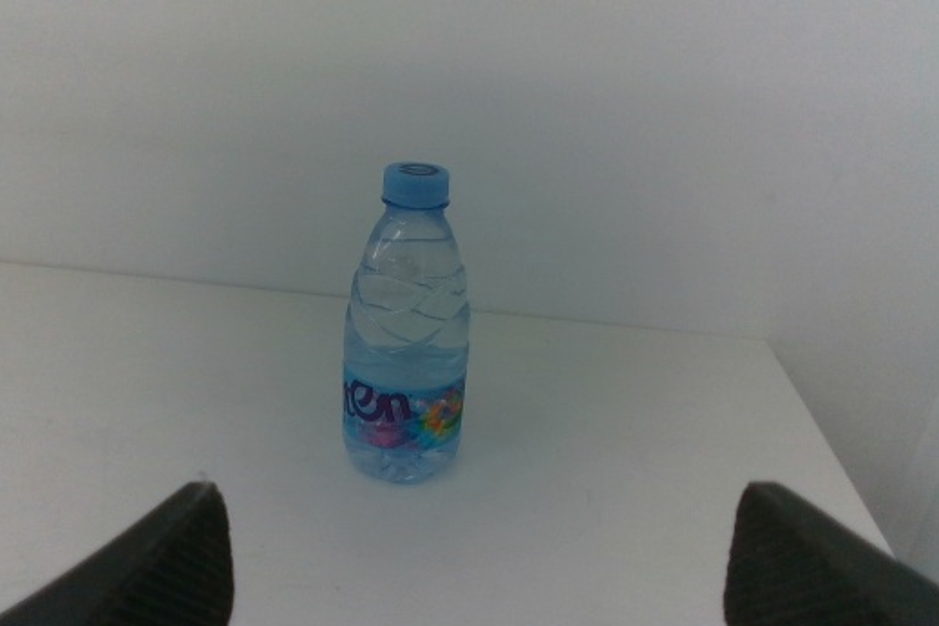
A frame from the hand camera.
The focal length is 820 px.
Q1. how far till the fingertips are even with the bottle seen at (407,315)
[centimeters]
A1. 27.4 cm.

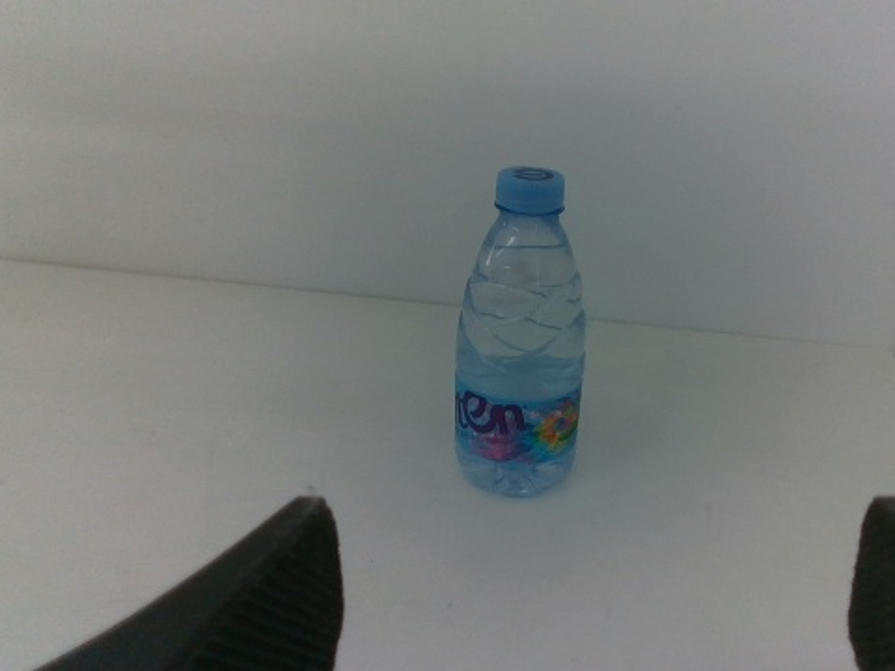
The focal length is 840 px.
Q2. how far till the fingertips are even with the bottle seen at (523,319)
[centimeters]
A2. 27.5 cm.

